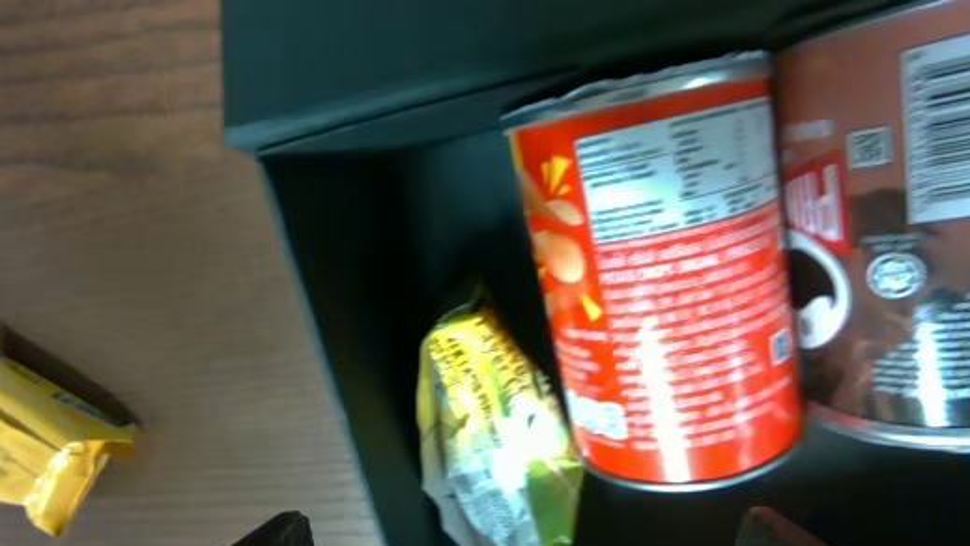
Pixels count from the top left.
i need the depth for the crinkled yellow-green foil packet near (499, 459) 19.1 centimeters
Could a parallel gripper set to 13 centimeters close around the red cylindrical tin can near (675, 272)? Yes
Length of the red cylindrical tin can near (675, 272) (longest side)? 9.9 centimeters
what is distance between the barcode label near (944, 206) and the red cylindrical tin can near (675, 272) 5.8 centimeters
